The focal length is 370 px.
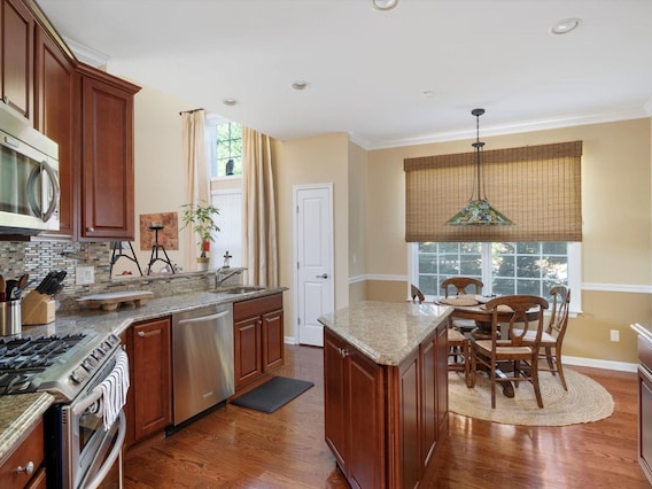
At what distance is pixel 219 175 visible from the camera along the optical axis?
648 cm

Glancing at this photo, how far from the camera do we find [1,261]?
2.20m

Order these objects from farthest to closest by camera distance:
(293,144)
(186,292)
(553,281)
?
(293,144) → (553,281) → (186,292)

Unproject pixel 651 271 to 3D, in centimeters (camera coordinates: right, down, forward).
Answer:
(346, 29, 396)

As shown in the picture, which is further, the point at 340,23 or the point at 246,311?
the point at 246,311

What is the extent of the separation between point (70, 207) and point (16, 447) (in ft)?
5.74

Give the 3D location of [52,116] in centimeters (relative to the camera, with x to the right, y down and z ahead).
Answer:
(-164, -77, 225)

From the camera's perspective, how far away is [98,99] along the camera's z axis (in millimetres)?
2615

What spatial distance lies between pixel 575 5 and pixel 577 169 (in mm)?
2454

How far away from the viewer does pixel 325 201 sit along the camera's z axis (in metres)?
5.03

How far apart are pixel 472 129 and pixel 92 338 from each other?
4570 mm

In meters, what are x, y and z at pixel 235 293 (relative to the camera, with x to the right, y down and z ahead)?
(-0.90, 0.49, 3.76)

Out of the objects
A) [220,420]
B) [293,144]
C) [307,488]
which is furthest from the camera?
[293,144]

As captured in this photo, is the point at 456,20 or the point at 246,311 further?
the point at 246,311

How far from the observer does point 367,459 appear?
5.75ft

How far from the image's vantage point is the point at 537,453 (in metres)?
2.48

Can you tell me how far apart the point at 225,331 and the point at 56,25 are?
96.0 inches

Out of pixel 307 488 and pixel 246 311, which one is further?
pixel 246 311

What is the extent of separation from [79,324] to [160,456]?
40.8 inches

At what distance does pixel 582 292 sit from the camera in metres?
4.28

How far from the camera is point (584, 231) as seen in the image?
14.0 ft

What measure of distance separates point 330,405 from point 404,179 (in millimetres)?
3627

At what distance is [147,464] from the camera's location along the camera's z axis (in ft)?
7.87
